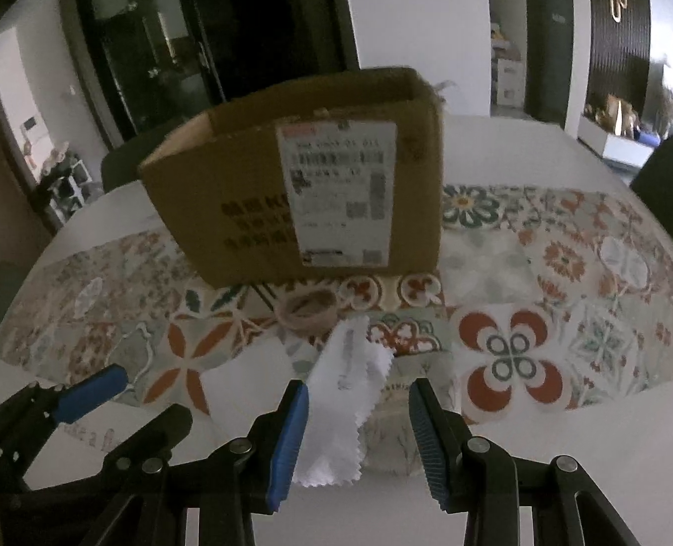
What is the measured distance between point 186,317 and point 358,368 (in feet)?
0.648

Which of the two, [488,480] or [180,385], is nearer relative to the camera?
[488,480]

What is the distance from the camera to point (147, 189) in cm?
21.4

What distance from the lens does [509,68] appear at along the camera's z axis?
2.360m

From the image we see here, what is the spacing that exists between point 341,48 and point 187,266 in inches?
50.74

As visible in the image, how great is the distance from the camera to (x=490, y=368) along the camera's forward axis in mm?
192

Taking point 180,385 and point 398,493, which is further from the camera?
point 180,385

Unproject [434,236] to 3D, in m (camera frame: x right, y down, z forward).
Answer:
(0.077, -0.030, 0.232)

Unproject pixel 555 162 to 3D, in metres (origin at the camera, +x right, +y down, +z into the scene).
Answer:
(0.347, -0.193, 0.382)

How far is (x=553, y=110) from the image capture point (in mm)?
2114

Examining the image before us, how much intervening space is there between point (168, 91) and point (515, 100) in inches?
129.82

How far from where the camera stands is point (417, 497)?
0.471ft

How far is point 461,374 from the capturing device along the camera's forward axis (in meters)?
0.195

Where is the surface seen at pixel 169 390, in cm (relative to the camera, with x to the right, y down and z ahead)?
(-15.1, 10.0, 23.1)

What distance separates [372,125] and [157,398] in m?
0.277

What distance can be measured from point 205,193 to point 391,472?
0.772 ft

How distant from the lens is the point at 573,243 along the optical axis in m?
0.259

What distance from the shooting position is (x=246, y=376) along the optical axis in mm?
227

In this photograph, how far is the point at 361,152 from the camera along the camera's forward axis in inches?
7.33

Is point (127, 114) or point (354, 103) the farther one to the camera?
point (127, 114)

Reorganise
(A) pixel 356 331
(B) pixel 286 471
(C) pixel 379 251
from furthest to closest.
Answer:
1. (C) pixel 379 251
2. (A) pixel 356 331
3. (B) pixel 286 471

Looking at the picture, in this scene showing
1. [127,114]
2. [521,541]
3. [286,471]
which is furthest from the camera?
[127,114]

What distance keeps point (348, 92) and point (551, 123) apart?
10.353ft
